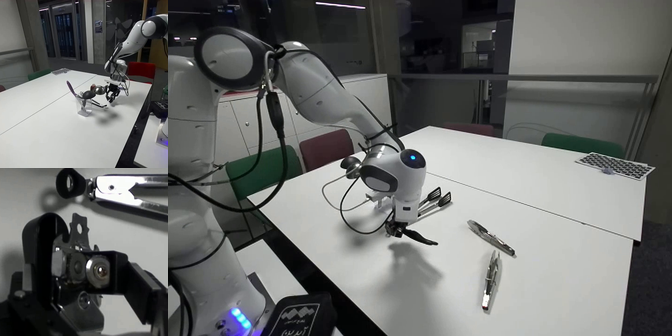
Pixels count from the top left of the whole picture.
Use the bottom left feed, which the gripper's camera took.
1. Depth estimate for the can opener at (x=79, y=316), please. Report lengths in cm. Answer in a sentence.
The can opener at (x=79, y=316) sits 16.6 cm from the camera.
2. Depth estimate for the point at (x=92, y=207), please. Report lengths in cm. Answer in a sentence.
The point at (x=92, y=207) sits 23.2 cm from the camera.
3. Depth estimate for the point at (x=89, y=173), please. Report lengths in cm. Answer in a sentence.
The point at (x=89, y=173) sits 23.2 cm from the camera.
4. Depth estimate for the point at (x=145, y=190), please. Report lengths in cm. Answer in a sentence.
The point at (x=145, y=190) sits 24.7 cm from the camera.
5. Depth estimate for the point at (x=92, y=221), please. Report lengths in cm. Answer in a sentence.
The point at (x=92, y=221) sits 23.2 cm from the camera.
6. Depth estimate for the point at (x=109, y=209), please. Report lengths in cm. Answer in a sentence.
The point at (x=109, y=209) sits 23.8 cm from the camera.
